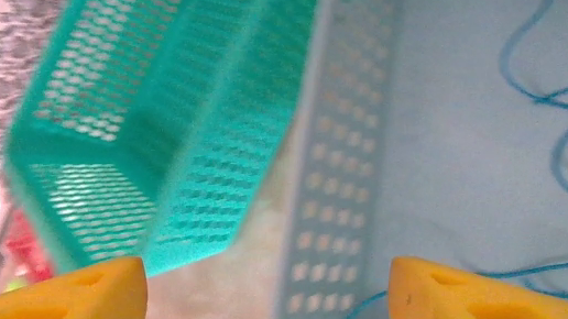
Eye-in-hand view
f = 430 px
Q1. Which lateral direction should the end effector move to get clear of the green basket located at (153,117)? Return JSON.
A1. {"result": "right"}

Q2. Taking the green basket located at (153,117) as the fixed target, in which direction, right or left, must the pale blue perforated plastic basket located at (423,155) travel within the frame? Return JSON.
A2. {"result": "left"}

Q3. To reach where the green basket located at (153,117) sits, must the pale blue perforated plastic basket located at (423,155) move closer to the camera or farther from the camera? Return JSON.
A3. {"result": "farther"}

